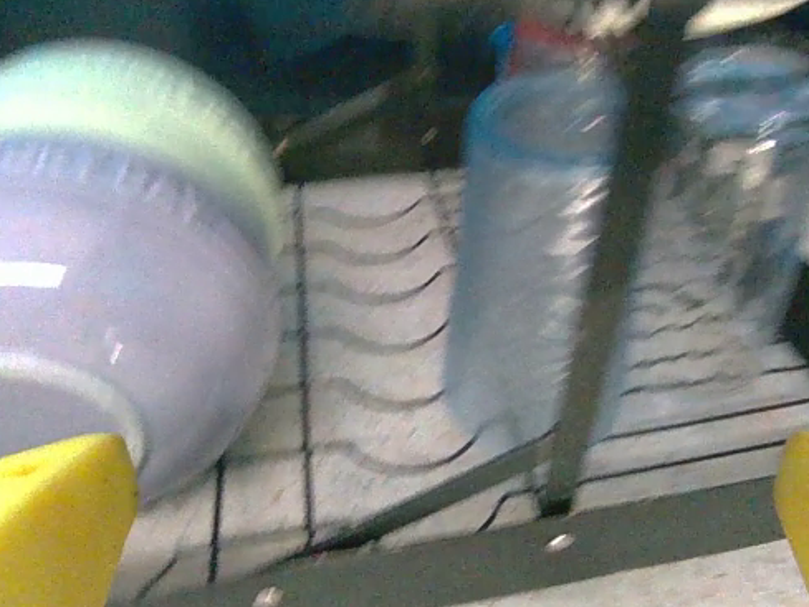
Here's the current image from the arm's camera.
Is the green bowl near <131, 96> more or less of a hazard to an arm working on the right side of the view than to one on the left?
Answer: less
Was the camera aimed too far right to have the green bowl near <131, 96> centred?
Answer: yes
